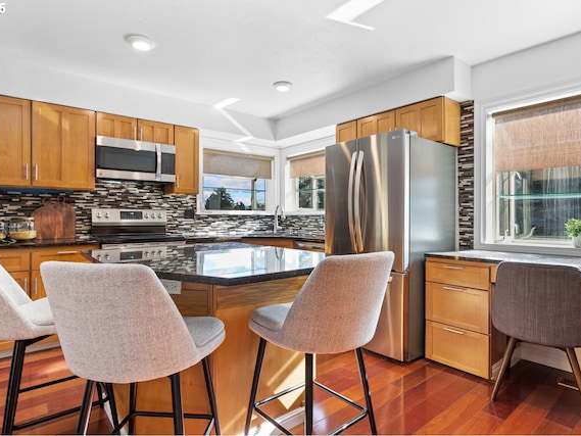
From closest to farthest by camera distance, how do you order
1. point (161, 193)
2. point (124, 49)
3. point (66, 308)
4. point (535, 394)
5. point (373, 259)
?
point (66, 308) < point (373, 259) < point (535, 394) < point (124, 49) < point (161, 193)

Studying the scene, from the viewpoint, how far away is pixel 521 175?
298 cm

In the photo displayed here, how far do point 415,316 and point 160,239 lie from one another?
2.53 metres

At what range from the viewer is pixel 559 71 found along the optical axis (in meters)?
2.66

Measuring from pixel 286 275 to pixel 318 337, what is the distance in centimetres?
27

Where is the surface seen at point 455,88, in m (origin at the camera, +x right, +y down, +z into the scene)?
(1.37, -1.07, 2.93)

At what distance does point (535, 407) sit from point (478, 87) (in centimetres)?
246

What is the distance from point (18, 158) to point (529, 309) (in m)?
4.00

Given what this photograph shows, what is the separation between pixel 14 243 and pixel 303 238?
8.78 ft

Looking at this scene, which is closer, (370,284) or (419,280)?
(370,284)

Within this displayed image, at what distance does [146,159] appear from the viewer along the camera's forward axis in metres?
3.72

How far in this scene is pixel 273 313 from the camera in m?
1.51

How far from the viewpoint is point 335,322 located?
1284 mm

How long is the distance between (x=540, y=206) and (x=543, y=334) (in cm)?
135

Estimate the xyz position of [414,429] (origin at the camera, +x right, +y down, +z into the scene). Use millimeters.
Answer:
(642, 1099, 1836)

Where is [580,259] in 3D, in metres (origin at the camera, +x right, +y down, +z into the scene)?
(1.97, 0.29, 2.42)

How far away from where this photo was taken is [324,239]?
3.78m

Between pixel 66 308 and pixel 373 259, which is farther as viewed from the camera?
pixel 373 259

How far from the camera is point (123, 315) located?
39.2 inches

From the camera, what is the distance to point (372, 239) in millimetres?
2914

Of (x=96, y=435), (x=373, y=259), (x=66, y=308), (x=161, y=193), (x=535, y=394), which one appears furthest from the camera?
(x=161, y=193)

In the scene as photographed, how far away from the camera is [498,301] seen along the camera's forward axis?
6.97 feet

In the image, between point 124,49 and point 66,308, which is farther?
point 124,49
